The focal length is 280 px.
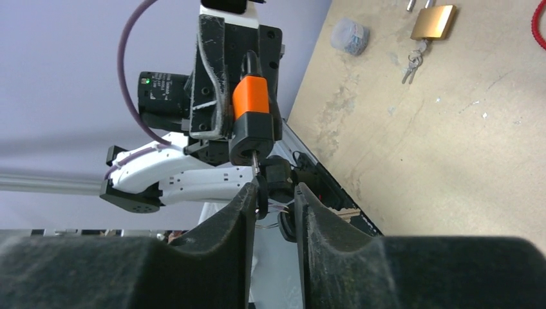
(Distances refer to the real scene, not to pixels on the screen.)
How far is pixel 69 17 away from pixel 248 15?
20.46 inches

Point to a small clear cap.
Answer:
[349,35]

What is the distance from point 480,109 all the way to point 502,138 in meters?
0.047

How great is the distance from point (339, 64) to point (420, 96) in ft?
0.784

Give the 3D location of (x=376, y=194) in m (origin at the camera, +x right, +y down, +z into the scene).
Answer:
(0.172, 0.063, 0.491)

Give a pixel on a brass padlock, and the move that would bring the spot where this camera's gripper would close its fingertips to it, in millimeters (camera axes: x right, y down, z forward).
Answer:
[433,21], offset (232, -219, 260)

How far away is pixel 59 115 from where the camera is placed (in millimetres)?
650

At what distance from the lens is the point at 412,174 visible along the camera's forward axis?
430 millimetres

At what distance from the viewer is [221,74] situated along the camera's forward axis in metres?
0.192

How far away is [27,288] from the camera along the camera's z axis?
31 mm

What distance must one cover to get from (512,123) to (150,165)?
1.576 feet

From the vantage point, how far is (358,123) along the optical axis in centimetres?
55.0

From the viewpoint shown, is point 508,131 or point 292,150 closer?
point 508,131

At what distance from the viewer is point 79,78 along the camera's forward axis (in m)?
0.620

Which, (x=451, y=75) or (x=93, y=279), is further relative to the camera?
(x=451, y=75)

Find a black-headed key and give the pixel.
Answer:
(260, 190)

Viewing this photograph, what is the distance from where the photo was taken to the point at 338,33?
554 mm

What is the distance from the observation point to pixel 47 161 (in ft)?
2.294

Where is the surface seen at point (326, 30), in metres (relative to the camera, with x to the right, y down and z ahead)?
(0.119, -0.320, 0.693)

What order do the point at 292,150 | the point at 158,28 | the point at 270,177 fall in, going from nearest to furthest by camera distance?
1. the point at 270,177
2. the point at 158,28
3. the point at 292,150
